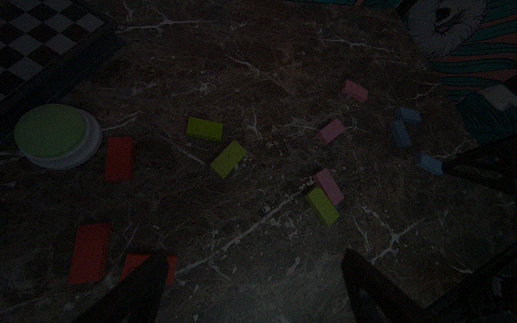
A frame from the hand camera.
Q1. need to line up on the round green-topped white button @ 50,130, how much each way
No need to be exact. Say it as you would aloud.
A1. twenty-six centimetres to the left and one centimetre up

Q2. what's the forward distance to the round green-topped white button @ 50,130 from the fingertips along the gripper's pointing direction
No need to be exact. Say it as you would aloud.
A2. sixteen centimetres

